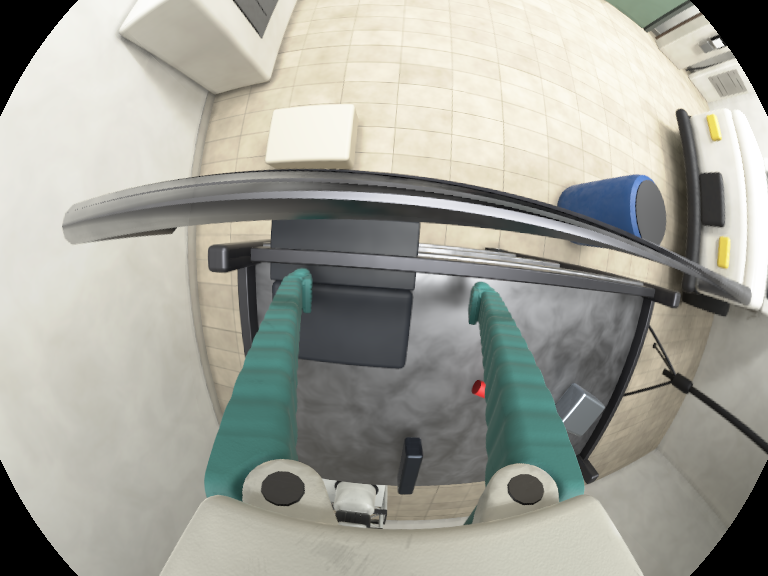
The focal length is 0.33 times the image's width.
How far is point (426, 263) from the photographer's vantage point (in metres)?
0.31

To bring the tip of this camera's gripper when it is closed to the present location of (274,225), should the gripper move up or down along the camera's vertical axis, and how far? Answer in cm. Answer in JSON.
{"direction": "up", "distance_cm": 9.1}

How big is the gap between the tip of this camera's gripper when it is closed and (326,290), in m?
0.09

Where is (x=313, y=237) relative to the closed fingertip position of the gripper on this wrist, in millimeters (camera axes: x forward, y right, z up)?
(13, -100, 72)

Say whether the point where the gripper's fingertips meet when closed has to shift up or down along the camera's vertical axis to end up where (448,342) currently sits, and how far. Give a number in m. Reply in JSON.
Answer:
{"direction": "down", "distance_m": 0.077}

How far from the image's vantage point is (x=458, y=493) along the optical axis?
1.69 metres

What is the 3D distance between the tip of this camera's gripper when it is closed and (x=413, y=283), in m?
0.04

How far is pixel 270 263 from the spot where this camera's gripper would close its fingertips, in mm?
172

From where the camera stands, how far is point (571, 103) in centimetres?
101.8

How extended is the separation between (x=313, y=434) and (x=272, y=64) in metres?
1.79

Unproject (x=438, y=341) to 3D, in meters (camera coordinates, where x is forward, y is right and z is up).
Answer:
(0.377, 0.084, -0.082)

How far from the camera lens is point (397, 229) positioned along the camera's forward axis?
312 mm

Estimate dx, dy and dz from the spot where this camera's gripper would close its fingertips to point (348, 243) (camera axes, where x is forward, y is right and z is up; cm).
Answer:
(1.4, -5.4, 6.3)

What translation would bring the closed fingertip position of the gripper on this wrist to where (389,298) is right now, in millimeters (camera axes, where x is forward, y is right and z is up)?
(27, -2, -7)

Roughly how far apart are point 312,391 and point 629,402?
9.820 ft

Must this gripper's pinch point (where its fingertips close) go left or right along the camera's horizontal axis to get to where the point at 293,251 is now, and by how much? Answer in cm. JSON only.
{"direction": "left", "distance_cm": 12.7}

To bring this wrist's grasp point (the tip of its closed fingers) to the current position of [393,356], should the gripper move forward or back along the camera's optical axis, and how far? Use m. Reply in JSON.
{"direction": "forward", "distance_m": 0.045}

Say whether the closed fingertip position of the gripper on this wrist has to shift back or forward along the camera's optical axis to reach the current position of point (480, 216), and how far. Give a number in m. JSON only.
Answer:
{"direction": "back", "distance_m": 0.217}

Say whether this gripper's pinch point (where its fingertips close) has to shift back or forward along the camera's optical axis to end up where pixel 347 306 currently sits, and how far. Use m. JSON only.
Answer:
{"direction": "forward", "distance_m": 0.030}

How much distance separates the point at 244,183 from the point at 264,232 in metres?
1.34
